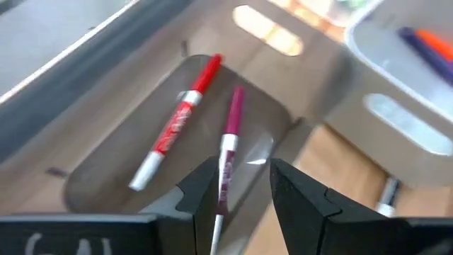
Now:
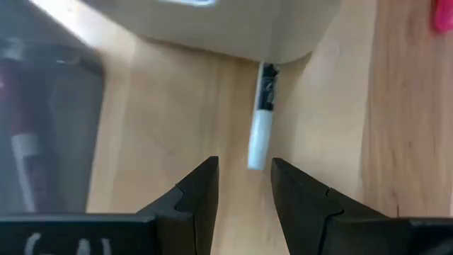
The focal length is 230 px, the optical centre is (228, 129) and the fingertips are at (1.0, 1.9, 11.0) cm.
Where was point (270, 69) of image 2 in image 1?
[397, 184]
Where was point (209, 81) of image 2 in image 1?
[353, 170]
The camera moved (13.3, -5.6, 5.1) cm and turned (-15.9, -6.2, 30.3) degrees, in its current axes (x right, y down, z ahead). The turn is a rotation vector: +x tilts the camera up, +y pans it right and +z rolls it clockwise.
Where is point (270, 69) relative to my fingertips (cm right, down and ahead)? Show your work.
Match in image 1: (397, 184)
Lens distortion: small
Without the rotation = (397, 184) rotated by (15.9, 6.2, -30.3) degrees = (432, 13)
Shift in x = 432 - 270 = 162 px
Pixels from centre = 432 - 228 = 204 px
Depth = (focal length × move right - pixels from centre × move ahead) / shift = (230 × 13.3 - 204 × 5.1) / 162 = (3059 - 1040.4) / 162 = 2018.6 / 162 = 12.5 cm
Right of the camera = (x - centre x) × depth / focal length = (270 - 228) × 12.5 / 230 = 2.3 cm
Down from the camera = (y - centre y) × depth / focal length = (69 - 129) × 12.5 / 230 = -3.3 cm
From the fingertips = (right, down, depth) - fingertips = (2.3, -3.3, 12.5) - (1.0, 1.9, 11.0) = (1.3, -5.2, 1.5) cm
Between the fingers? no
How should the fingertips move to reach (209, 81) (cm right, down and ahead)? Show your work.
Match in image 1: (353, 170)
Lens distortion: small
Without the rotation = (353, 170) rotated by (15.9, 6.2, -30.3) degrees = (378, 26)
Shift in x = 378 - 209 = 169 px
Pixels from centre = 378 - 228 = 150 px
Depth = (focal length × move right - pixels from centre × move ahead) / shift = (230 × 13.3 - 150 × 5.1) / 169 = (3059 - 765) / 169 = 2294 / 169 = 13.6 cm
Right of the camera = (x - centre x) × depth / focal length = (209 - 228) × 13.6 / 230 = -1.1 cm
Down from the camera = (y - centre y) × depth / focal length = (81 - 129) × 13.6 / 230 = -2.8 cm
From the fingertips = (right, down, depth) - fingertips = (-1.1, -2.8, 13.6) - (1.0, 1.9, 11.0) = (-2.1, -4.7, 2.6) cm
Between the fingers? no
